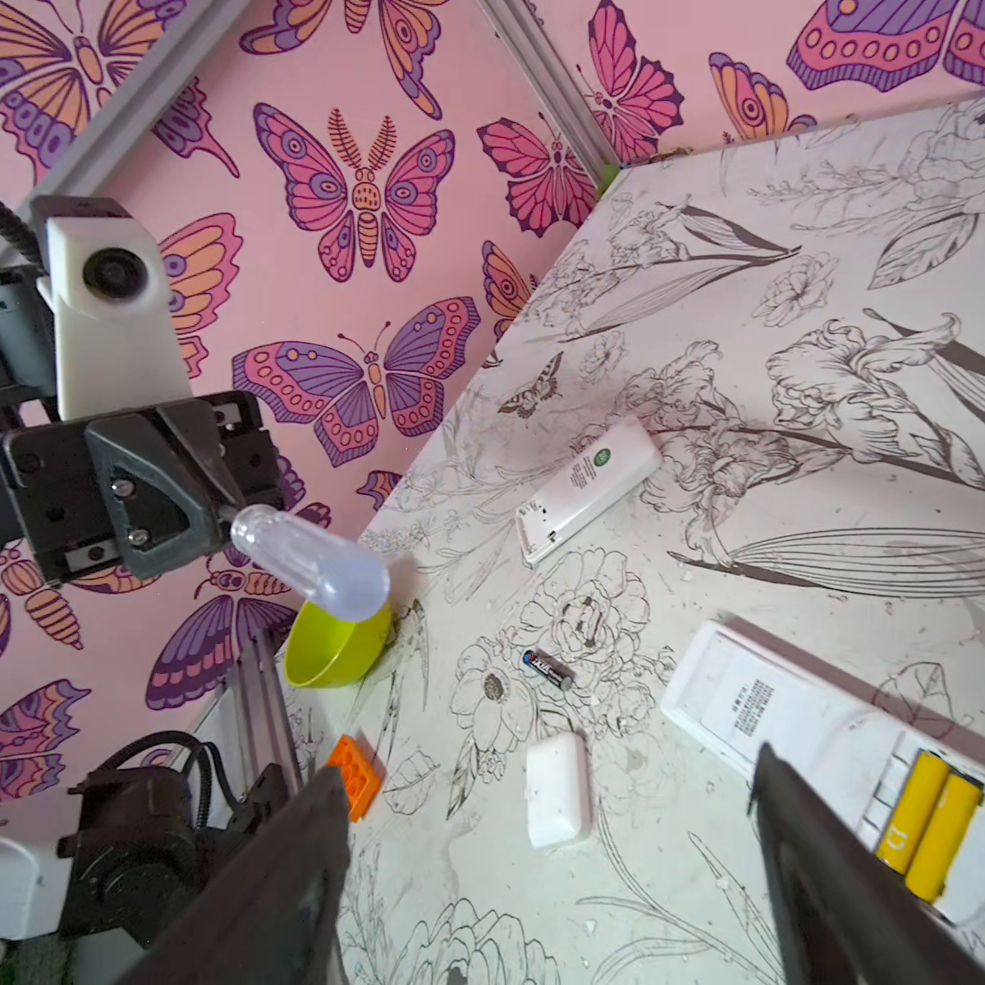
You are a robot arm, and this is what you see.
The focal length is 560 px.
To get the small white cover at (558, 790) over to the white remote, would it have to go right or left in the image?

right

Does the small white cover at (558, 790) come in narrower than 20 millimeters? Yes or no?

no

